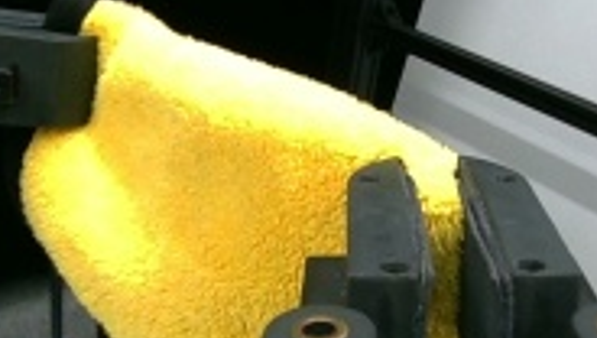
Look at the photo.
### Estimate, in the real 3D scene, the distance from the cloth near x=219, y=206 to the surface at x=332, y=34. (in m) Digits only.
1.32

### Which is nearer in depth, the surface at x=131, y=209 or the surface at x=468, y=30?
surface at x=131, y=209

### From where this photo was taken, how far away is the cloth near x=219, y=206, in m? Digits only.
0.16

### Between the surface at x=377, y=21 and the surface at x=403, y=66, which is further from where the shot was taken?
surface at x=403, y=66

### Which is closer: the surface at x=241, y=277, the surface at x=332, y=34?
surface at x=241, y=277

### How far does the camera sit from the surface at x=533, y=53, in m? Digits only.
1.42

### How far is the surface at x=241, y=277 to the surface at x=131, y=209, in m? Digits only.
0.04

